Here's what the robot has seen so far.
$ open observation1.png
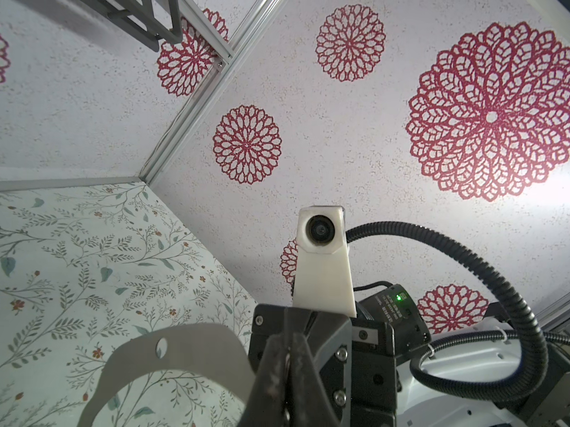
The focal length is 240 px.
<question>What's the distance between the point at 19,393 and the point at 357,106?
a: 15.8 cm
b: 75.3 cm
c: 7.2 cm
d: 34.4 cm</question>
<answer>b</answer>
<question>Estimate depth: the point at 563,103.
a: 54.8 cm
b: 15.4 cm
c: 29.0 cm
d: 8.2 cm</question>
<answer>a</answer>
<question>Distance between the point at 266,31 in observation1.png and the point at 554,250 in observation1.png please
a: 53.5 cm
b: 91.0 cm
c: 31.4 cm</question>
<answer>b</answer>
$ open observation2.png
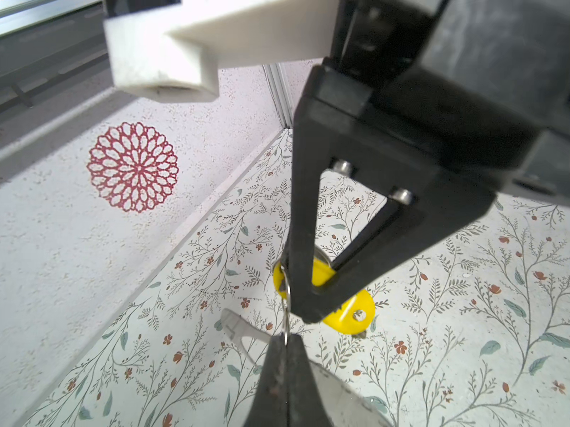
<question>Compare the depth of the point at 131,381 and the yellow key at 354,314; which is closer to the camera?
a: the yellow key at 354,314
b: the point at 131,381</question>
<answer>a</answer>
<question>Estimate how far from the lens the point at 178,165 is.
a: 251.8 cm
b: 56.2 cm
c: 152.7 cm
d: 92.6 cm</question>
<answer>b</answer>
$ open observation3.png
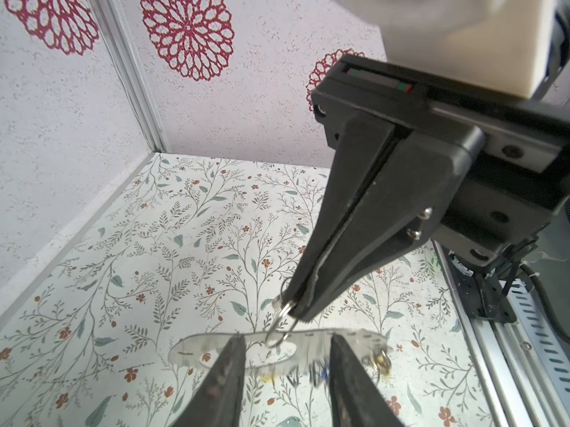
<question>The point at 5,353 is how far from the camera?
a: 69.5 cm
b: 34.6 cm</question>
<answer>b</answer>
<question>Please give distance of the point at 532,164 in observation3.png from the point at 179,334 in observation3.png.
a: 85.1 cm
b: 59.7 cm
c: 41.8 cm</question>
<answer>c</answer>
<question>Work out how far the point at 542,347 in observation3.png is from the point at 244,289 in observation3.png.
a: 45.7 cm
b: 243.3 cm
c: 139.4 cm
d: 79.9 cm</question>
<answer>a</answer>
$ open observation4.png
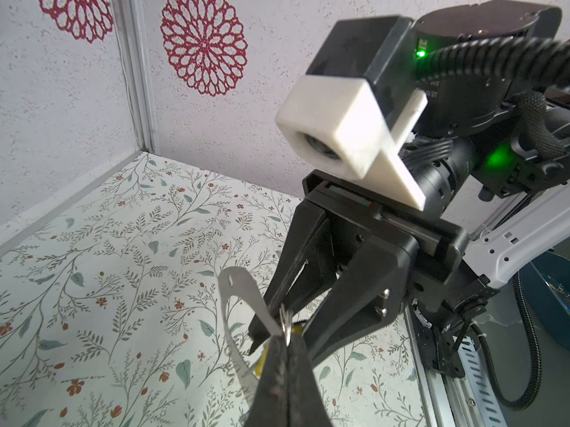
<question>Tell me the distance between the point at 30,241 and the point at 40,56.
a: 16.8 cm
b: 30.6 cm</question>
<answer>b</answer>
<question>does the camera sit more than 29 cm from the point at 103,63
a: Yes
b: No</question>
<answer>a</answer>
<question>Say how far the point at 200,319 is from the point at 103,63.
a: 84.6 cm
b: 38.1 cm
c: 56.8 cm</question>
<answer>c</answer>
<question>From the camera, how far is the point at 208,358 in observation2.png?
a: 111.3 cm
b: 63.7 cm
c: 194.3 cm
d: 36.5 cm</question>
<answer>d</answer>
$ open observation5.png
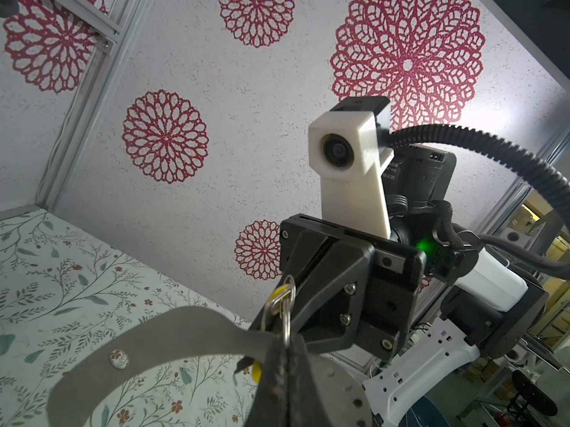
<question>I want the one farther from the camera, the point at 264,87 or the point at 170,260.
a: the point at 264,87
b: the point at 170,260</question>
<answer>b</answer>
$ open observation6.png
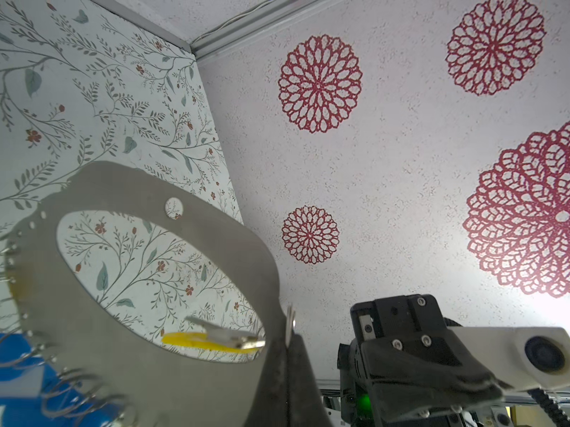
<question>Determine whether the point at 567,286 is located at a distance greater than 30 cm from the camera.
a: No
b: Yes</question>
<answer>b</answer>
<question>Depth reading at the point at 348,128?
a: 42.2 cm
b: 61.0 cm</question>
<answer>b</answer>
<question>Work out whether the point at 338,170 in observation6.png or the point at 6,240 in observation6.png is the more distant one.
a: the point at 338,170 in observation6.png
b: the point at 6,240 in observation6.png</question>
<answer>a</answer>
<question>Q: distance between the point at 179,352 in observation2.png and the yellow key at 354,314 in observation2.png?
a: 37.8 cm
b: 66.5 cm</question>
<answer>a</answer>
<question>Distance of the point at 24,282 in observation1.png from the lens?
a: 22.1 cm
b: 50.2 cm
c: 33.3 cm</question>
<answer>c</answer>
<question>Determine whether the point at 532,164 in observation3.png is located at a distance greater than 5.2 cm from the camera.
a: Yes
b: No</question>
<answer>a</answer>
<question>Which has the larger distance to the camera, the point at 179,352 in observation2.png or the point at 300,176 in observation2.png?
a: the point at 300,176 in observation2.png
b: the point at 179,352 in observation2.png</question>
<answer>b</answer>
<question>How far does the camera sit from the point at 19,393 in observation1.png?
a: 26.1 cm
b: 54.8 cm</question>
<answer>a</answer>
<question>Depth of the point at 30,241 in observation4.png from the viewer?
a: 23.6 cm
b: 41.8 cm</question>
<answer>b</answer>
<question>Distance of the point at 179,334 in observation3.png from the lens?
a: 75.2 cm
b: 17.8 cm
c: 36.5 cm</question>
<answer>c</answer>
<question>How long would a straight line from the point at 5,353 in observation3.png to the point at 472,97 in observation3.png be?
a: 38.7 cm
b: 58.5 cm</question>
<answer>b</answer>
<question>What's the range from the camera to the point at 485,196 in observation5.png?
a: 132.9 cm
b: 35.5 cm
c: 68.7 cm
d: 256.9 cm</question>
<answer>c</answer>
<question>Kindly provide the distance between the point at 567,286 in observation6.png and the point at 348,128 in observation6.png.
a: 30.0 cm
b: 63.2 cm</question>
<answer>b</answer>
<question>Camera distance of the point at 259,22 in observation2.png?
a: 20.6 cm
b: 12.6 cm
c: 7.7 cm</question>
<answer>c</answer>
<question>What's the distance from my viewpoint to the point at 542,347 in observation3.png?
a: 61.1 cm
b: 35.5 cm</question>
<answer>b</answer>
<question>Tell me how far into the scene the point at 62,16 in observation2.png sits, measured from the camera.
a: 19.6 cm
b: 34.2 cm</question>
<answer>b</answer>
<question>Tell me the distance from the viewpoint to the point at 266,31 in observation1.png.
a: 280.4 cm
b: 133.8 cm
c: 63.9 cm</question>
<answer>c</answer>
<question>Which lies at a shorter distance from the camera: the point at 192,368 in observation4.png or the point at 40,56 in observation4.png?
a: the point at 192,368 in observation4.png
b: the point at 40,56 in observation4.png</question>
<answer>a</answer>
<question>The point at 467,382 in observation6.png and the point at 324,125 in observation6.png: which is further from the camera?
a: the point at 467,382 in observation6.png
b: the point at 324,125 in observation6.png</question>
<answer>b</answer>
